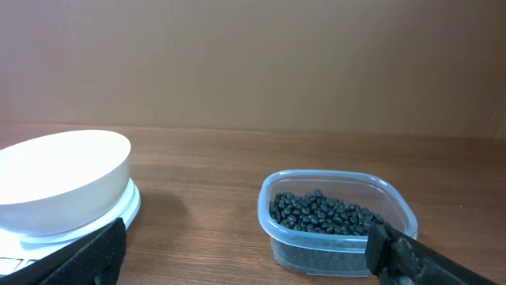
Query: To hold on to the scale at (25,248) for as long as possible while panning, which way should the camera go, left or right?
Result: Left
Query: Would turning the camera left reduce the error in centring the scale at (25,248)?
Result: Yes
